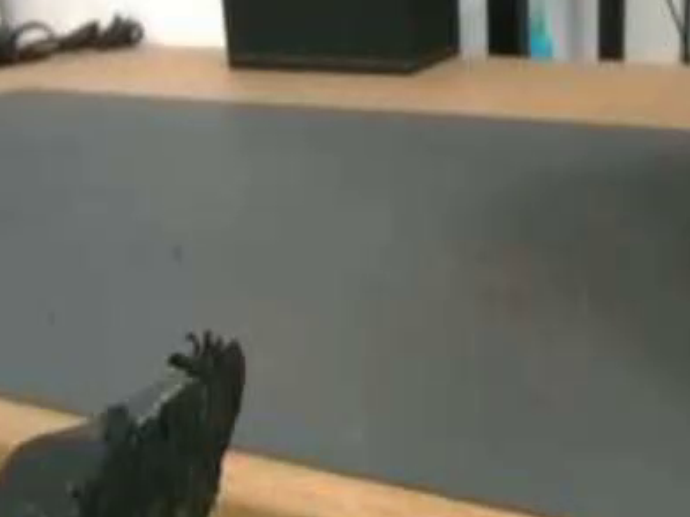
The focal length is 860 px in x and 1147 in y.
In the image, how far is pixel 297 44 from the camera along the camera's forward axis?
879mm

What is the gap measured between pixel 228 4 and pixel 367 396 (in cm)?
64.1

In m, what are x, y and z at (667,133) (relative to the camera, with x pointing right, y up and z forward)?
(0.219, 0.066, 0.565)

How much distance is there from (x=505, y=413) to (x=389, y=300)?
0.101 metres

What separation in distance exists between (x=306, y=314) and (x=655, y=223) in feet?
0.594

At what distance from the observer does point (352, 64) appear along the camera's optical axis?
2.807 ft

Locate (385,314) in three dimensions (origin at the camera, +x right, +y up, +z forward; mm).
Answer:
(18, -18, 371)

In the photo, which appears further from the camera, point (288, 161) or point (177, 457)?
point (288, 161)

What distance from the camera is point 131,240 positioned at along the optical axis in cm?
48.7

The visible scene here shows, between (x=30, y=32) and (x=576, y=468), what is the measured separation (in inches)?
40.85

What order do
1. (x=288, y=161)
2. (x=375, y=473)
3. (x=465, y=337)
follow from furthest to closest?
(x=288, y=161) → (x=465, y=337) → (x=375, y=473)

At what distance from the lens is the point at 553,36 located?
1403mm

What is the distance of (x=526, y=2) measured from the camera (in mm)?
1043

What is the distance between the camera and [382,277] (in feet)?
1.330

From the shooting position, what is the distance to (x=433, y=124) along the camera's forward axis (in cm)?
63.9

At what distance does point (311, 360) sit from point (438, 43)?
58.3cm

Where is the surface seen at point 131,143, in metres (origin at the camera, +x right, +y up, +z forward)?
(-0.145, 0.059, 0.662)

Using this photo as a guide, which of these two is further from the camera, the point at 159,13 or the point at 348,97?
the point at 159,13

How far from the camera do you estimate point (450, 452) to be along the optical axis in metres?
0.277

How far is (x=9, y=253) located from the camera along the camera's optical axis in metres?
0.493

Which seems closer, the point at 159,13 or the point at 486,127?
the point at 486,127

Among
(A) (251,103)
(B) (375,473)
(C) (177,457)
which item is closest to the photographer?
(C) (177,457)

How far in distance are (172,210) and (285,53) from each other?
0.392 m
